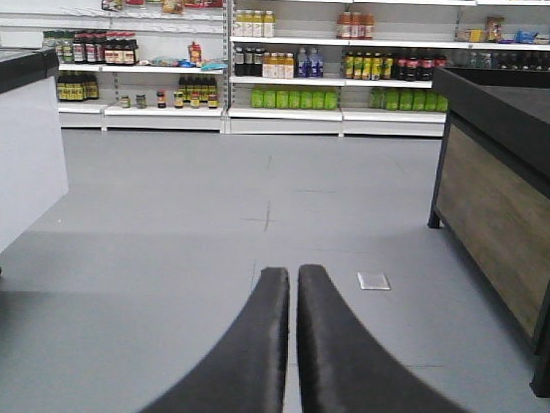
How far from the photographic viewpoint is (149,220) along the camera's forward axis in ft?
7.95

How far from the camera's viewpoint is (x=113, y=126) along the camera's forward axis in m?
3.90

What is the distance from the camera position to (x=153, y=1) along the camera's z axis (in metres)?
3.89

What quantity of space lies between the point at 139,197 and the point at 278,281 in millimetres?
2685

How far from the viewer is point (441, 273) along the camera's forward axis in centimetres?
202.6

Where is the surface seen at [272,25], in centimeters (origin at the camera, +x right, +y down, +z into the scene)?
(-2.1, -136.8, 367.7)

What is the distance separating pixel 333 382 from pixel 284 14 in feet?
13.69

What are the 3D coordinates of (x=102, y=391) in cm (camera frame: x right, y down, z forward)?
(-47.6, 50.9, 142.1)

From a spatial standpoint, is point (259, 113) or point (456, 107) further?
point (259, 113)

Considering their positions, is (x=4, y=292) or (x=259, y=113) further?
(x=259, y=113)

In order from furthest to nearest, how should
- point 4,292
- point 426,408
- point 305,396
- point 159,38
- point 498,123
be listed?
point 159,38 > point 4,292 > point 498,123 > point 305,396 > point 426,408

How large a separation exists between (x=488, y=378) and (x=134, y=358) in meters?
1.06

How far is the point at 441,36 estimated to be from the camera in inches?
156.94

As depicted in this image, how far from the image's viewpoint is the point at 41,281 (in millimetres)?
1922

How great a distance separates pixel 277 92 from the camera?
13.020ft

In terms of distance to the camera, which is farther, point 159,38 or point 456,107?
point 159,38

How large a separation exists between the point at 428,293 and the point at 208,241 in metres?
0.97

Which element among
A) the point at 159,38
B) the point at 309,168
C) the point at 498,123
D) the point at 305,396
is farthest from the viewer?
the point at 159,38

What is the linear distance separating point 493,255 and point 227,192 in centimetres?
151.7

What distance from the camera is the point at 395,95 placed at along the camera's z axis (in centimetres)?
400.8

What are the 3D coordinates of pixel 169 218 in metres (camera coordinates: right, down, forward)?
(-0.516, 0.060, 2.451)

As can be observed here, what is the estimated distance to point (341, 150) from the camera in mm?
3598

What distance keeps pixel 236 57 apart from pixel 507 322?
286.4cm
